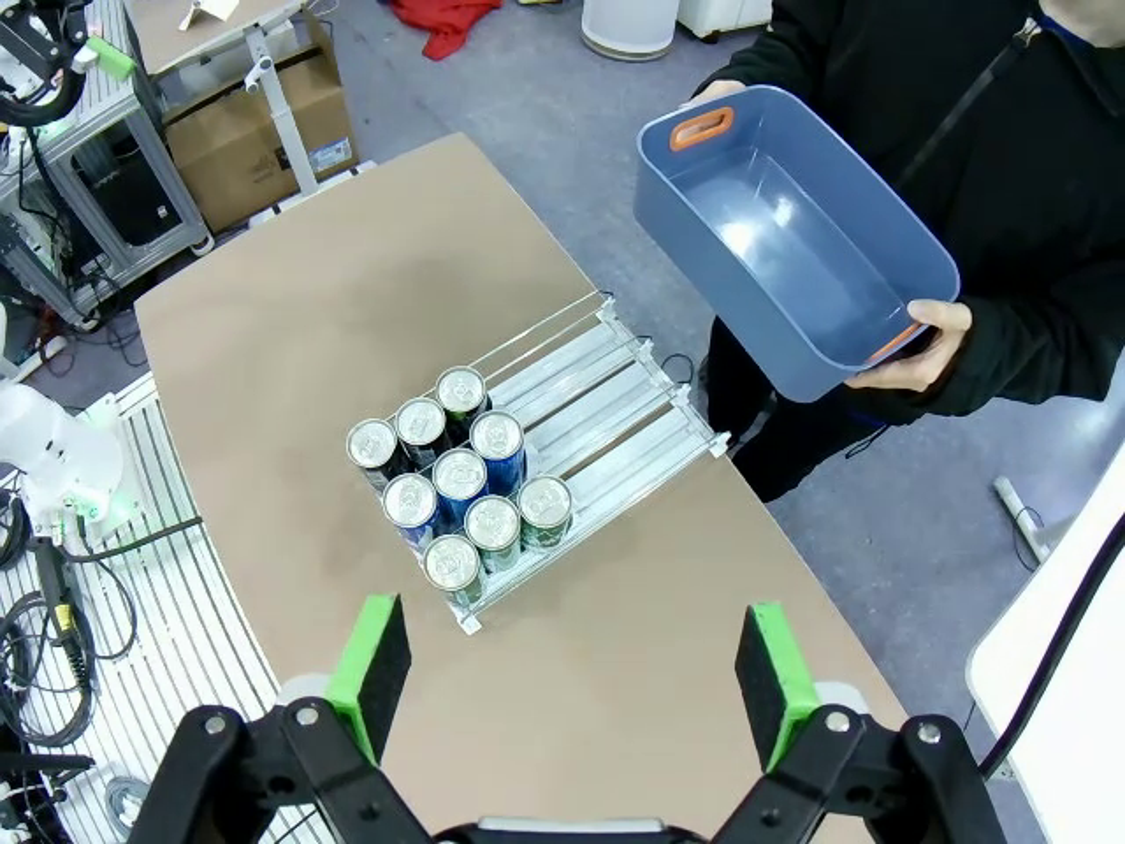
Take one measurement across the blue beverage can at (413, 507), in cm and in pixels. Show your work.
Real size ≈ 4.9 cm
Endpoints: (396, 525), (433, 488)
Size in the image = √((433 - 396)² + (525 - 488)²) = 52 px
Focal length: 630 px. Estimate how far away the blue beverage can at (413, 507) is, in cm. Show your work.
Depth = focal length × real size / size in the image = 630 × 4.9 / 52 = 59.4 cm
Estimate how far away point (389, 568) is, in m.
0.691
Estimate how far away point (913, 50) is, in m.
0.453
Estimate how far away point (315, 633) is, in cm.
65.8
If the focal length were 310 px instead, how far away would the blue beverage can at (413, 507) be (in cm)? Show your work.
Depth = focal length × real size / size in the image = 310 × 4.9 / 52 = 29.2 cm
